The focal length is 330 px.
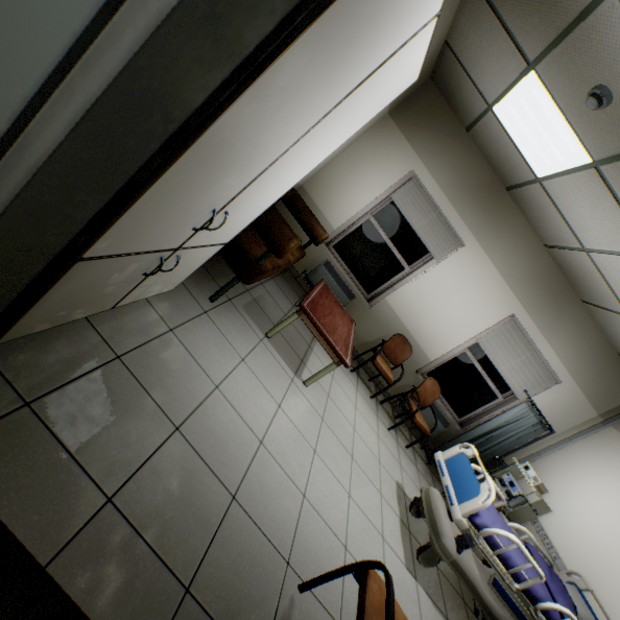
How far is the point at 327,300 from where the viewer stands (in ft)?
13.7

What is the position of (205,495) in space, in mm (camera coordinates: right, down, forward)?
(-544, 957, 1743)

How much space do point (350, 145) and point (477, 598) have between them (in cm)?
564

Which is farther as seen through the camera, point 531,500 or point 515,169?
point 531,500

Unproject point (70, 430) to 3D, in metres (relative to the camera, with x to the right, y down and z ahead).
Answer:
(-1.00, 0.50, 1.39)

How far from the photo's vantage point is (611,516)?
4.11 m

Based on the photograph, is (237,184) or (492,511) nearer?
(237,184)

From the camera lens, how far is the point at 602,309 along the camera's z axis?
14.8ft

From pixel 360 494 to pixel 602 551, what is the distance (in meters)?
3.16

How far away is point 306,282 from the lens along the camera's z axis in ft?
18.5

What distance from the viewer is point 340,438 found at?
136 inches

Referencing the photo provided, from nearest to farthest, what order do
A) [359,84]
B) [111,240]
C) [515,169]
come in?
[111,240] → [359,84] → [515,169]

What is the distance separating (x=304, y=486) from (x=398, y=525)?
5.03 feet

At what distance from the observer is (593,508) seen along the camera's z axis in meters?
4.29

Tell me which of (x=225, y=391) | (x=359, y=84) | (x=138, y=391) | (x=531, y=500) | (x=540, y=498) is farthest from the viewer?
(x=531, y=500)

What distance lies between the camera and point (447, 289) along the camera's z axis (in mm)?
5276

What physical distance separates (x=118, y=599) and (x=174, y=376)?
1.07 metres

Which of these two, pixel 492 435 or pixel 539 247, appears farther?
pixel 492 435

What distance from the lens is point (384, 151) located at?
4958 millimetres

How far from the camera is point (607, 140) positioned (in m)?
2.60

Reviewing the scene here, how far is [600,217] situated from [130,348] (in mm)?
4285

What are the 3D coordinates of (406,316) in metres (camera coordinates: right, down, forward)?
(1.58, 0.11, 5.48)

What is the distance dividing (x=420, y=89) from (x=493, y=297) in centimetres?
325
